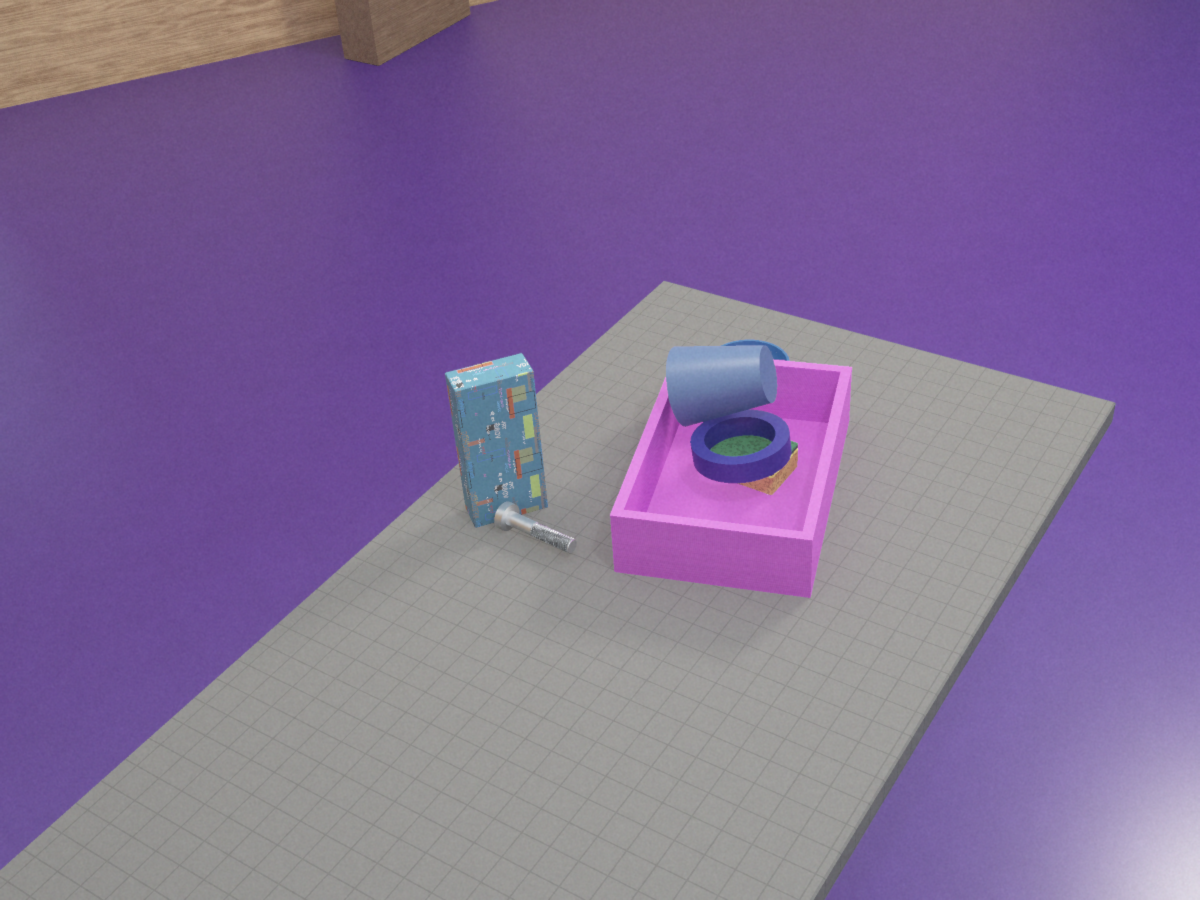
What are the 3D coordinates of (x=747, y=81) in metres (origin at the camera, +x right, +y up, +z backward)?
(0.407, 1.016, -3.986)

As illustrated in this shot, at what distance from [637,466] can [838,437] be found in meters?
0.22

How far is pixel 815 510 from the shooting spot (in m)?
1.41

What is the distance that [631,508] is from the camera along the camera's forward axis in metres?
1.47

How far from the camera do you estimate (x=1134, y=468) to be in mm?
2541

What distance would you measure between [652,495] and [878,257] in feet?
5.82

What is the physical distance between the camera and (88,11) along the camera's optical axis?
4122 millimetres

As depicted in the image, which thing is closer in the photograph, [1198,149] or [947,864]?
[947,864]

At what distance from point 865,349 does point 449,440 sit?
1.15 meters

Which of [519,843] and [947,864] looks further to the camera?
[947,864]

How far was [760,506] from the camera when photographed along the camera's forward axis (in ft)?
5.04

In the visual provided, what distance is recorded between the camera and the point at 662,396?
1585 millimetres

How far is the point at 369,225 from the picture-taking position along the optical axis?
3448 mm

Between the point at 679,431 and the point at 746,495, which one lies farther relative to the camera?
the point at 679,431

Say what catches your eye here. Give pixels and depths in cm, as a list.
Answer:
- box (497, 437): 148.5 cm
- bolt (531, 527): 150.4 cm

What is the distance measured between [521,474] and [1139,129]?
2.65m

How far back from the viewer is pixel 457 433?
148.7 cm

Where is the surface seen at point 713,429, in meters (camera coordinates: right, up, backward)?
(0.122, 0.022, -1.559)
